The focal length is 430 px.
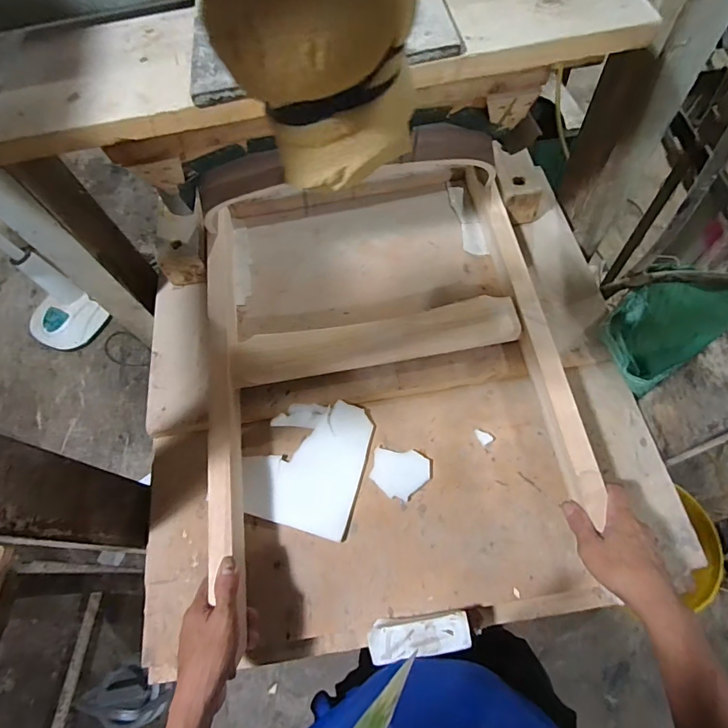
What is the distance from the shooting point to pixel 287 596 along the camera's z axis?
0.59m

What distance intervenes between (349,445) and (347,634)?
0.25 m

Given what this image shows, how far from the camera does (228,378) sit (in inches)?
25.34

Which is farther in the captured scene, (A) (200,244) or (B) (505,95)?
(A) (200,244)

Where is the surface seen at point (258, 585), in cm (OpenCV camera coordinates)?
(-14.5, 30.5, 59.7)

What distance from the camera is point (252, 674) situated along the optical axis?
1267mm

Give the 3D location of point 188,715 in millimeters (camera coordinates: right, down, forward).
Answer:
(-170, 340, 421)

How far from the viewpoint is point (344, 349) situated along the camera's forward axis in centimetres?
67.8

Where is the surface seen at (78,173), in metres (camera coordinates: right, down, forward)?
(-1.489, -0.997, 2.296)

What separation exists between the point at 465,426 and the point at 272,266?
43.5 centimetres

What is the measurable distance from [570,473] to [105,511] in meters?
0.63

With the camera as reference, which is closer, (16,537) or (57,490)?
(16,537)

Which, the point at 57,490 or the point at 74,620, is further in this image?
the point at 74,620

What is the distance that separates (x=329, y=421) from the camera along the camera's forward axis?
656mm

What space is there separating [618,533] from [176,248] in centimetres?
76.2

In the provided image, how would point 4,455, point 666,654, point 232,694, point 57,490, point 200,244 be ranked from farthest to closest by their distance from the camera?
point 232,694 → point 200,244 → point 57,490 → point 4,455 → point 666,654

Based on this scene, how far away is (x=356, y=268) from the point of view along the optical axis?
77.0cm

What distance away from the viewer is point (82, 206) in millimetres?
681

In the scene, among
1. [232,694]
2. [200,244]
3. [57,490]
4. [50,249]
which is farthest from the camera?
[232,694]

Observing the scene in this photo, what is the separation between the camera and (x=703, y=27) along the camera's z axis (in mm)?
470

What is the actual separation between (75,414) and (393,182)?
155.2 centimetres

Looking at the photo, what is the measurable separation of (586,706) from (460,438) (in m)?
1.08

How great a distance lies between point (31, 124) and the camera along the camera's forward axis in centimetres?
43.6
